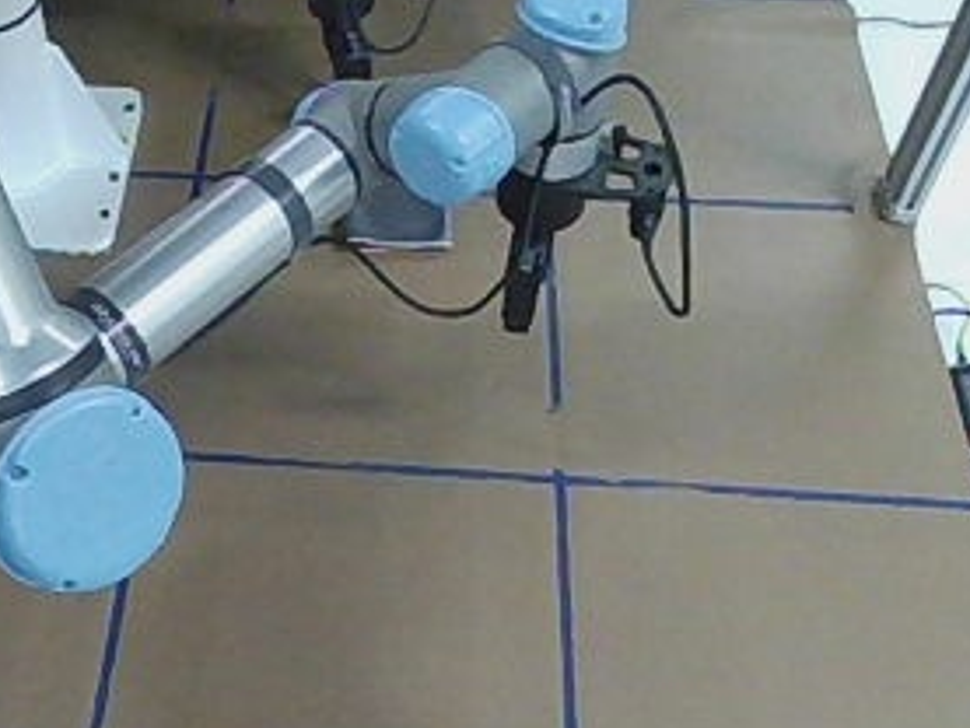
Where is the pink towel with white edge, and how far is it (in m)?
(390, 215), 1.430 m
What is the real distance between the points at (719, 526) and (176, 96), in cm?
82.8
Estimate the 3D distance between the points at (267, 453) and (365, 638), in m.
0.224
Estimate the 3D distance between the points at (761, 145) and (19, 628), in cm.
101.9
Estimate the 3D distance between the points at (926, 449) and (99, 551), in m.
0.903
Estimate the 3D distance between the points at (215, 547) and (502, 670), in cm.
28.3
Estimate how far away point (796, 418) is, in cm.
128.4
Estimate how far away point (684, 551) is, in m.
1.192
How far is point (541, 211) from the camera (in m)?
1.027
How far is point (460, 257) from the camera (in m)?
1.406
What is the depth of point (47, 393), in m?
0.678
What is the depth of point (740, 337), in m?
1.346
